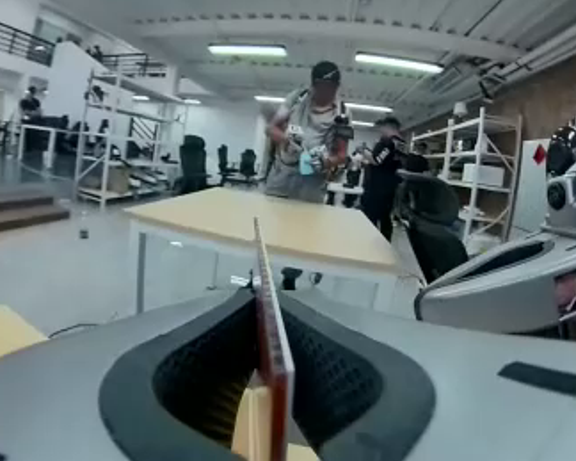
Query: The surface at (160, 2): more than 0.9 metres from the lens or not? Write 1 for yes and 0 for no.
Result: 1
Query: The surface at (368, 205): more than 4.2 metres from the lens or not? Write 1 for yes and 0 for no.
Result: 0
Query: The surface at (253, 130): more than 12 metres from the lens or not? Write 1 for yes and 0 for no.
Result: 0
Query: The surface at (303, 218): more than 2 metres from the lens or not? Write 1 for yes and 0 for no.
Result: 0
